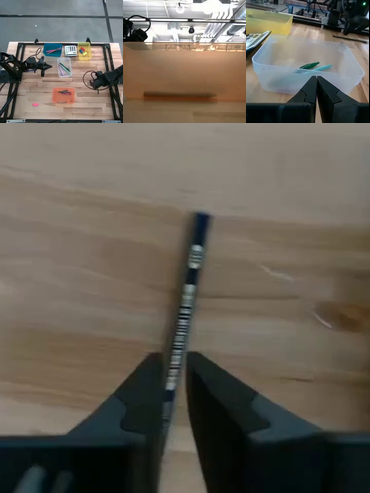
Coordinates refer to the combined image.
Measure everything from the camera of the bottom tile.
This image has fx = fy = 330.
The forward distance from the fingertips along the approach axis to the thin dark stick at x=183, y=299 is 1 inch.
